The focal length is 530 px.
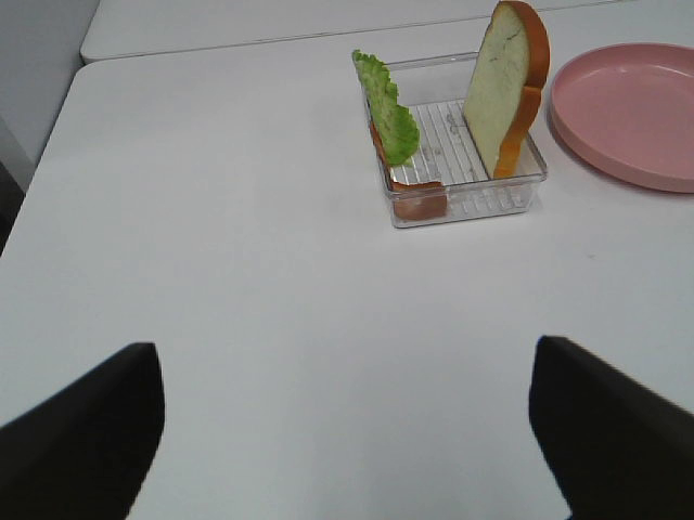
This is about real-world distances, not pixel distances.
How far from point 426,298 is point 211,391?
0.174 m

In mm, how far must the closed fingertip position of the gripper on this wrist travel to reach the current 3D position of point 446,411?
265

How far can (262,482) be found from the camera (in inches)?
13.34

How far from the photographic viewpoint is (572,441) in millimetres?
103

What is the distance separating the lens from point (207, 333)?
41.2 centimetres

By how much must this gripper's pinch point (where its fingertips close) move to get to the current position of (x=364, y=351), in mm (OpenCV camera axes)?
(15, 53, 273)

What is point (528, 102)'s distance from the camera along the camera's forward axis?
43.2cm

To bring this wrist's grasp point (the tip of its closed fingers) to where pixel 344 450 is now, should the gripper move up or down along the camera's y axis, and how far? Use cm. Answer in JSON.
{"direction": "down", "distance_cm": 10.7}

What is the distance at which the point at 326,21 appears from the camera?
27.85 inches

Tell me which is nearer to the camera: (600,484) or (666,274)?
(600,484)

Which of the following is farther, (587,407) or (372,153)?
(372,153)

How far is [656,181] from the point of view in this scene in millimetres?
464

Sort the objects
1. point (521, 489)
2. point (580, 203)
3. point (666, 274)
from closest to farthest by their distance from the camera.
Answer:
1. point (521, 489)
2. point (666, 274)
3. point (580, 203)

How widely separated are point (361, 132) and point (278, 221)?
143 millimetres

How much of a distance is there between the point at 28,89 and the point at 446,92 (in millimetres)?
440

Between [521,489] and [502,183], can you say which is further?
[502,183]

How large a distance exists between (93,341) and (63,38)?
42.6 cm

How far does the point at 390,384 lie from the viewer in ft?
1.235

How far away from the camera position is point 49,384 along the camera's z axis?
0.392 meters

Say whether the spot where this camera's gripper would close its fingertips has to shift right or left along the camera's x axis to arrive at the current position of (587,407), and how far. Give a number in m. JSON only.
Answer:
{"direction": "right", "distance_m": 0.044}

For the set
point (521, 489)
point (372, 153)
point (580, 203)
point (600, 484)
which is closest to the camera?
point (600, 484)

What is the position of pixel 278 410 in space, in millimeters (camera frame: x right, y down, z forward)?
(-46, 119, 369)

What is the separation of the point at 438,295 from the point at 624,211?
0.186 metres

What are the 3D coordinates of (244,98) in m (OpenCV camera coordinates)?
(-0.114, -0.157, 0.609)

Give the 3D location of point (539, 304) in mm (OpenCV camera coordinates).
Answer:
(149, 53, 411)

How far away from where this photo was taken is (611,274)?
1.398 feet

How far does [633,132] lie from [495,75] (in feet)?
0.531
